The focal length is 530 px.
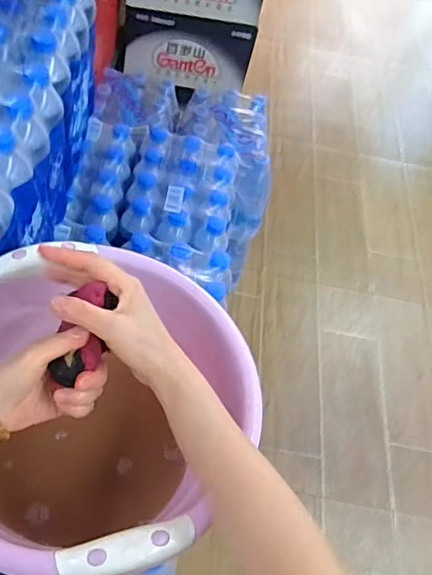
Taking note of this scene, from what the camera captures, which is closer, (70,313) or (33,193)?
(70,313)

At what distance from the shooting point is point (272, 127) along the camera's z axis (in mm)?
1928

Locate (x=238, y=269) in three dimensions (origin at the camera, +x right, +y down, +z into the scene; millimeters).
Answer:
(41, -30, 1331)

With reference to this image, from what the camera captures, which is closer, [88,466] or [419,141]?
[88,466]

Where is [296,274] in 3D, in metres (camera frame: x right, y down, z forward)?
(0.206, -0.020, 1.525)

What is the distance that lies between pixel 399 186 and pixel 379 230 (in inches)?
9.43

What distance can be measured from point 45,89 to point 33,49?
0.071 metres

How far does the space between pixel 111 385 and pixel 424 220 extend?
54.41 inches

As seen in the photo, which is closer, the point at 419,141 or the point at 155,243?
the point at 155,243

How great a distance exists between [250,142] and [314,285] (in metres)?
0.487

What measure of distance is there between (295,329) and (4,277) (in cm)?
96.7

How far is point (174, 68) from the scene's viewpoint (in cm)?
156.2

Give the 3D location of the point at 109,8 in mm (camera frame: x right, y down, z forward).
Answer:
(-291, -700, 1446)

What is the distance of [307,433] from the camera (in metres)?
1.219

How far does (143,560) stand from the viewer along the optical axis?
1.291ft

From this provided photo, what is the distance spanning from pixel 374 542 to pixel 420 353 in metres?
0.518

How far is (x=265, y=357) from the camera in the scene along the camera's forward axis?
4.382 feet

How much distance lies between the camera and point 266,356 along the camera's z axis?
1.341 m

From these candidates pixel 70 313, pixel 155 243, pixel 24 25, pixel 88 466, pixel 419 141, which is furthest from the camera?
pixel 419 141

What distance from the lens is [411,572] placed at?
105.1cm

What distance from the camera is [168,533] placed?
40.6 centimetres

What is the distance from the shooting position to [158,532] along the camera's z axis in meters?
0.403

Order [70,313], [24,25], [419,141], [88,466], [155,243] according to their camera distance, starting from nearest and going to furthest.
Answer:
[70,313]
[88,466]
[24,25]
[155,243]
[419,141]
